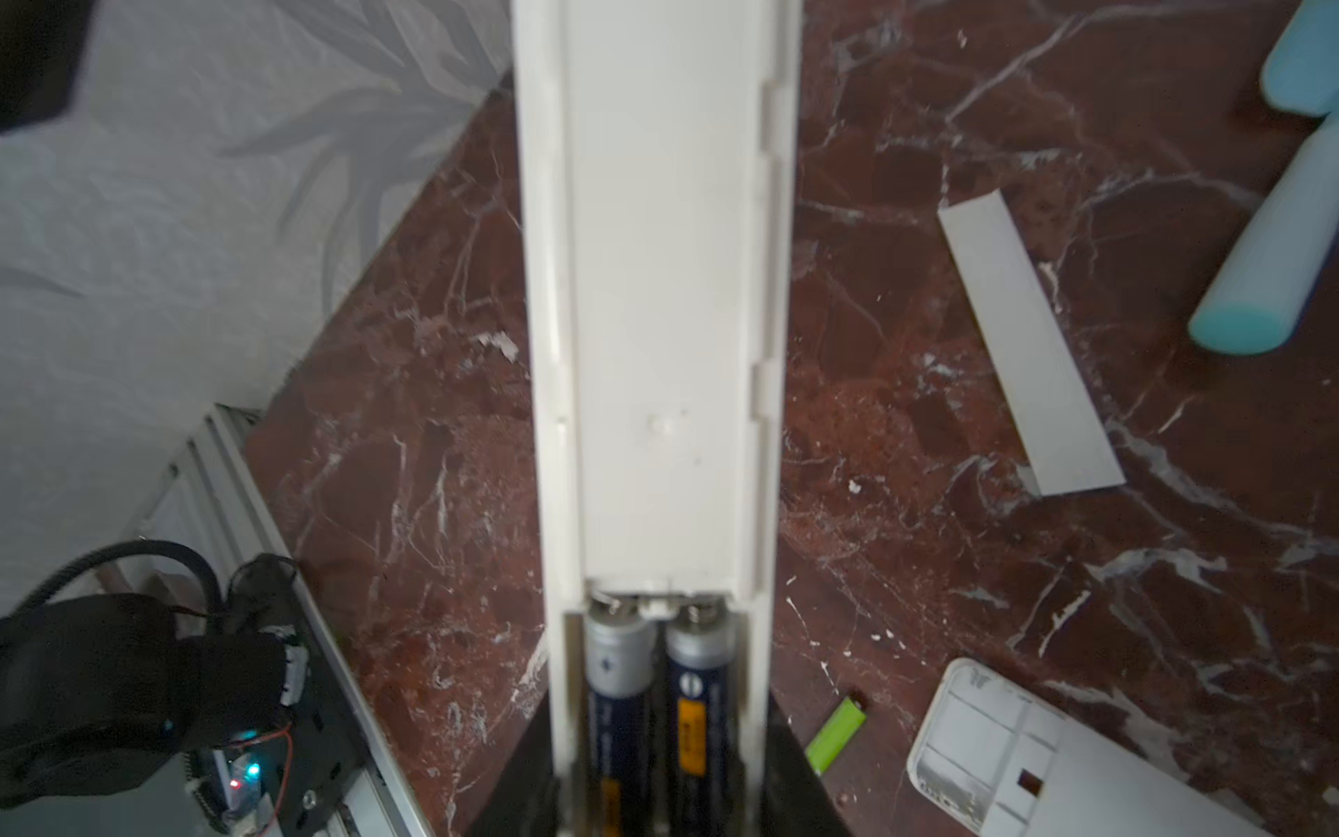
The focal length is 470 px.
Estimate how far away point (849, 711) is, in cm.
20.5
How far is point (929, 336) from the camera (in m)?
0.246
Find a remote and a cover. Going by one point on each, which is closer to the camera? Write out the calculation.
Remote: pixel (666, 289), depth ≈ 5.2 cm
Cover: pixel (1029, 341), depth ≈ 22.6 cm
Compare the depths: 5.2 < 22.6
Closer: remote
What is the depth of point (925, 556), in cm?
21.8
